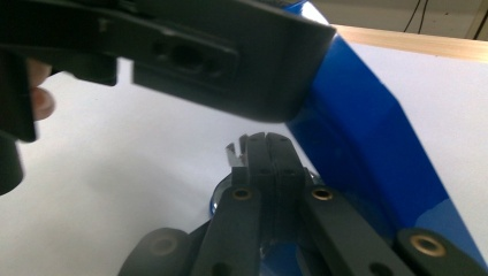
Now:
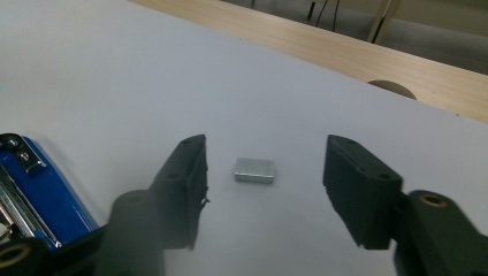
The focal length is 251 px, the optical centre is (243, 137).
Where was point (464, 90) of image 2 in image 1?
out of view
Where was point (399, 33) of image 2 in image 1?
out of view
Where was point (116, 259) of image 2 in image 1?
on the gripper
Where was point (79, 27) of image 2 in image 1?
hidden
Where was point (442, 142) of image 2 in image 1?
out of view
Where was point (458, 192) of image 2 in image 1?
out of view
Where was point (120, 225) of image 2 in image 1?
on the gripper
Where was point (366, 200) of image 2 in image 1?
on the gripper
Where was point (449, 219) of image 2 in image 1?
on the gripper
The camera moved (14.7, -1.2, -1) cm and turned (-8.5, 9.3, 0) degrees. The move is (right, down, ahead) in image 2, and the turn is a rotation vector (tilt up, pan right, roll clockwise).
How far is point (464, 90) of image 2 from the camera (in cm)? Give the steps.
Same point in image 1: out of view, so can't triangulate
Depth by eye: about 23.2 cm
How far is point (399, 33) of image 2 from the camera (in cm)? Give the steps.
Same point in image 1: out of view, so can't triangulate
Depth by eye: about 112.5 cm
